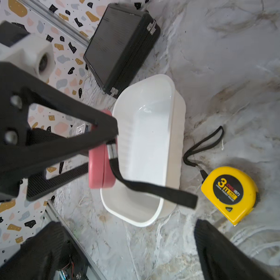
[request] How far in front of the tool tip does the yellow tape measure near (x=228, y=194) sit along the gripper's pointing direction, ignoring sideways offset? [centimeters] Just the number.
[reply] 8.6
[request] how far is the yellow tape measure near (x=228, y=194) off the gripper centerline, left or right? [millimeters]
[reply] right by 123
